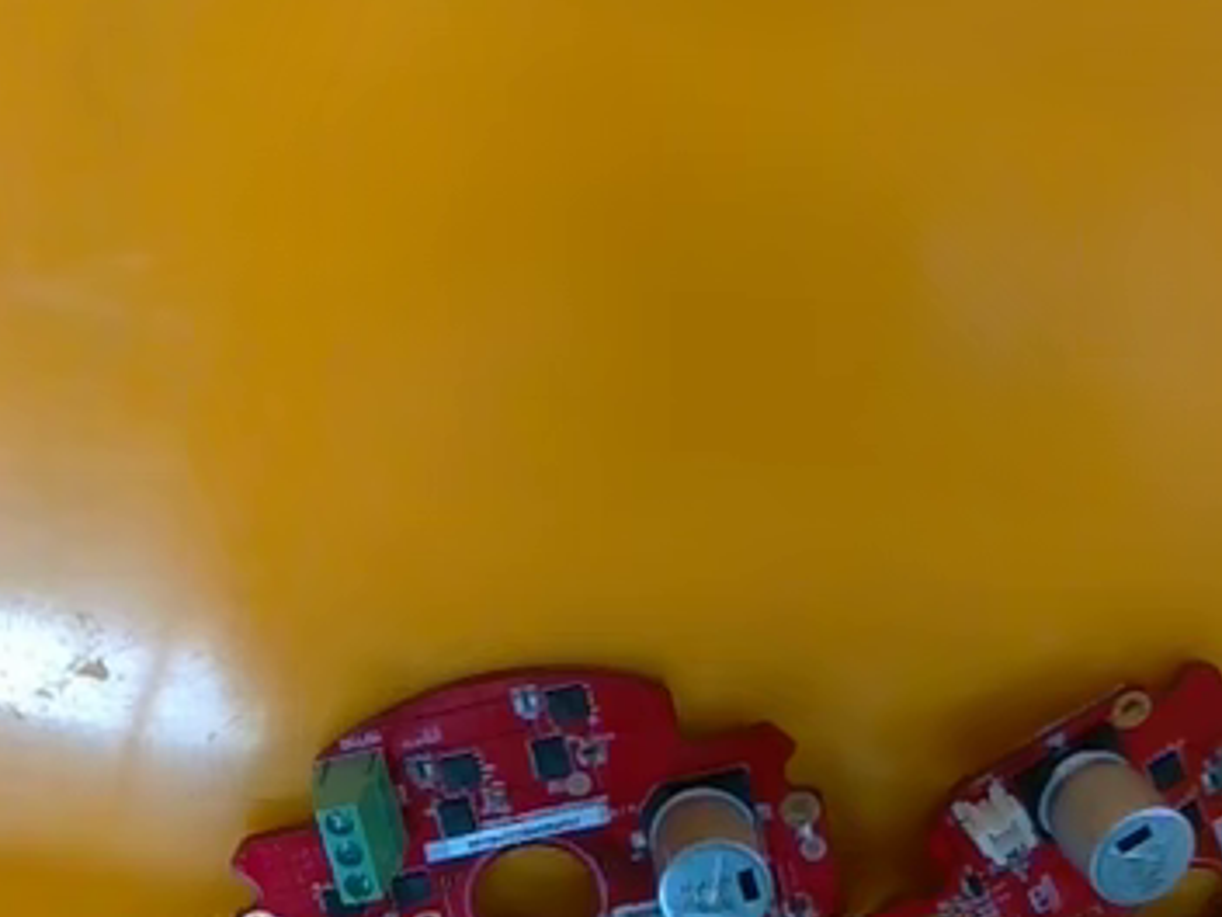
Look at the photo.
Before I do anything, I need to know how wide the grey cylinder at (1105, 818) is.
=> about 1.4 cm
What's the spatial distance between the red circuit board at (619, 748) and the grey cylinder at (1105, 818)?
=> about 6.8 cm
